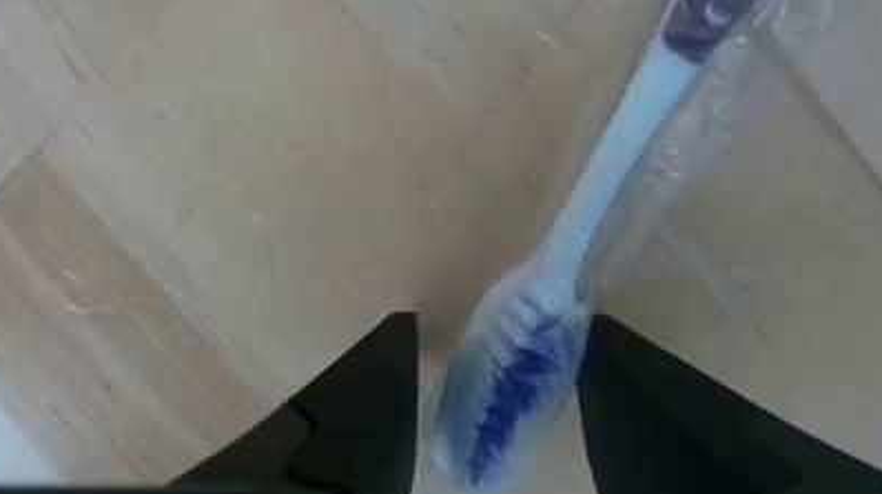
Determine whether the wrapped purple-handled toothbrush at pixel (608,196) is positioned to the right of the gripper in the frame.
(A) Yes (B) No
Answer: A
